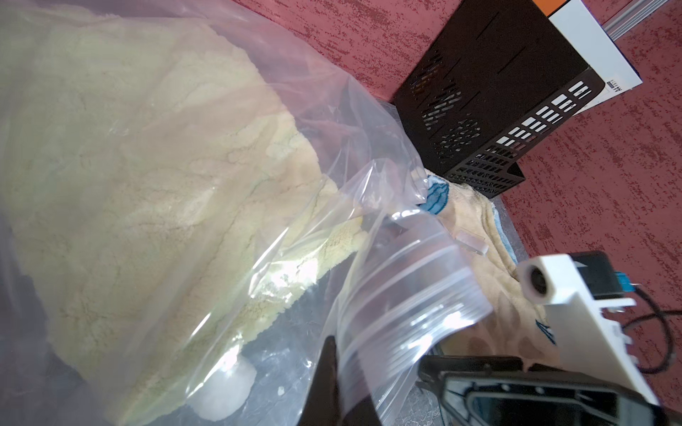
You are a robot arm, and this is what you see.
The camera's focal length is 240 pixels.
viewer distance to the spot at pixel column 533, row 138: 425 mm.
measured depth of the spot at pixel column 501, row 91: 386 mm.
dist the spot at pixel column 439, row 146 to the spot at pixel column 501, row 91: 130 mm.
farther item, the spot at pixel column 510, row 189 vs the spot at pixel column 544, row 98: The spot at pixel column 510, row 189.
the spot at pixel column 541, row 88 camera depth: 342 mm.
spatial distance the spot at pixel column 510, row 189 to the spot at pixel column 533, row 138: 355 mm.
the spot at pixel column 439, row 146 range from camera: 487 mm.
